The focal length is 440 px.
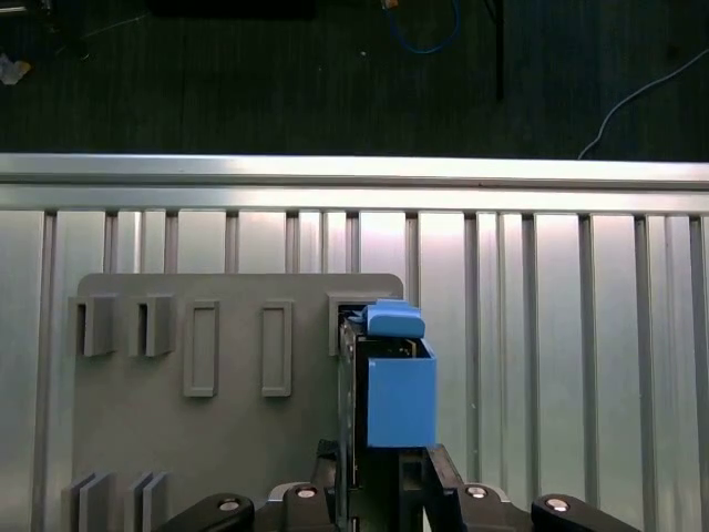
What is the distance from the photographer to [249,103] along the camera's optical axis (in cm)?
112.8

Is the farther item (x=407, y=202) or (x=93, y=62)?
(x=93, y=62)

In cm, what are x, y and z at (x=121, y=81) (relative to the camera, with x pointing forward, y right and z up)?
(112.1, -60.4, 49.1)

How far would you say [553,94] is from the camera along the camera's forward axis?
116.3 cm

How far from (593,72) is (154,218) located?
50.45 inches

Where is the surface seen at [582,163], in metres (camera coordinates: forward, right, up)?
(0.297, 0.155, 0.074)

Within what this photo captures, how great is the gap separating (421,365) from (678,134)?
1408 millimetres

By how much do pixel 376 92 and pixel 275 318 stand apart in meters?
1.01

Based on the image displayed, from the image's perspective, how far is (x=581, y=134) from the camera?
1160mm

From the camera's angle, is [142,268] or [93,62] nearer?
[142,268]

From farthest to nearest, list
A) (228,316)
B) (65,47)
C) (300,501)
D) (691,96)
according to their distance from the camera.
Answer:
1. (691,96)
2. (65,47)
3. (228,316)
4. (300,501)

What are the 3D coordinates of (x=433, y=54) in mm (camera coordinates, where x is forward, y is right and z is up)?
(1151, 208, 572)

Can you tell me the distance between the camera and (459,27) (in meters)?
1.16

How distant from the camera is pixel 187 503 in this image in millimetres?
269

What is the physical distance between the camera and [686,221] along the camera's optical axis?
30.1 cm

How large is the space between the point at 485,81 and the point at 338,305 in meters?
1.09

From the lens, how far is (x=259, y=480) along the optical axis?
271 mm

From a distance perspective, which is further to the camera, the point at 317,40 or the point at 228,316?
the point at 317,40

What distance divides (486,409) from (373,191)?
0.16 metres

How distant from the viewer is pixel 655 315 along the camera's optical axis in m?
0.30

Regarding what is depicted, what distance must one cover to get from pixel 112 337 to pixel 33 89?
119.8cm

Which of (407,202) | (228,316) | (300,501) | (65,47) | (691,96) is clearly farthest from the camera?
(691,96)

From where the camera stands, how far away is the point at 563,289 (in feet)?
0.97
